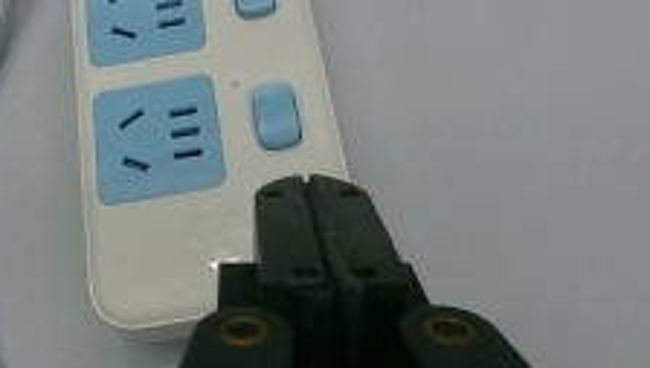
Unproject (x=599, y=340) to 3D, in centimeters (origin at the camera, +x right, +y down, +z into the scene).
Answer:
(7.4, 4.3, 18.1)

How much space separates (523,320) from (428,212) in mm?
40

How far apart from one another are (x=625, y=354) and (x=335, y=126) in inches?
3.96

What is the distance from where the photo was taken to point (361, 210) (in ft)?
0.355

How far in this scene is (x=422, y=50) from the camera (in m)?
0.212

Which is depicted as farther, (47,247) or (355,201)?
(47,247)

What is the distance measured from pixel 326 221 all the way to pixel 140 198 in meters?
0.077

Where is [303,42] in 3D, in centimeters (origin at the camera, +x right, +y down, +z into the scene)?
(-0.7, -4.0, 17.8)

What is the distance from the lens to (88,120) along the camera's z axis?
0.554 feet

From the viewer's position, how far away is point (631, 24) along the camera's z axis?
0.216 m

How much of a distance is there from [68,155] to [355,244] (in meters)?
0.138

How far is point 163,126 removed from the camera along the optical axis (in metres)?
0.168

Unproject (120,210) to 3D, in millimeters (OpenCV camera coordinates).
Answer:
(-54, 7, 160)

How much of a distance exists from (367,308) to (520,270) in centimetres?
11.8

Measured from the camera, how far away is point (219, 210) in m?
0.160

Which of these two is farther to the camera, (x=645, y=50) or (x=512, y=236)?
(x=645, y=50)

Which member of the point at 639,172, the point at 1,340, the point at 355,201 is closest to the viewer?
the point at 355,201

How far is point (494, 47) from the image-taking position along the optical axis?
8.35 inches

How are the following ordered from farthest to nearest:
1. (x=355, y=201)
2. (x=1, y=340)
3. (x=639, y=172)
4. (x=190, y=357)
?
(x=639, y=172)
(x=1, y=340)
(x=355, y=201)
(x=190, y=357)

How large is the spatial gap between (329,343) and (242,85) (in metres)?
0.105

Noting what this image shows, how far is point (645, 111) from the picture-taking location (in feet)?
0.673

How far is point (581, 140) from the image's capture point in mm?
201

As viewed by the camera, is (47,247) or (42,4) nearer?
(47,247)
